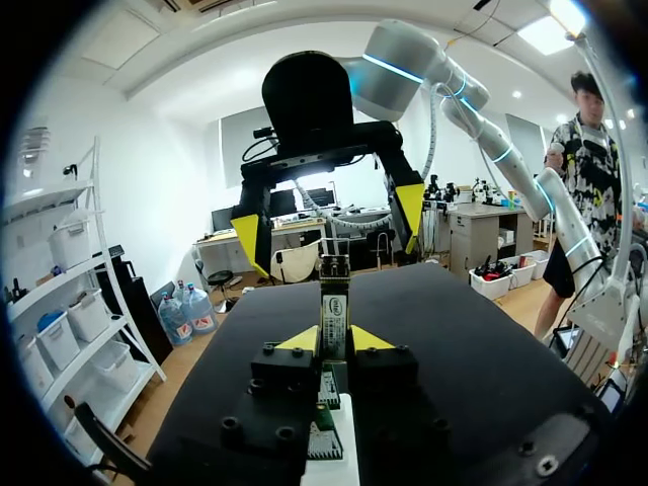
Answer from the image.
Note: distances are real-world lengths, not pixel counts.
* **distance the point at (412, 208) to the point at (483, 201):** 3.13 meters
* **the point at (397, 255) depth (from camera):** 2.55 meters
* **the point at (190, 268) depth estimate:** 2.30 meters
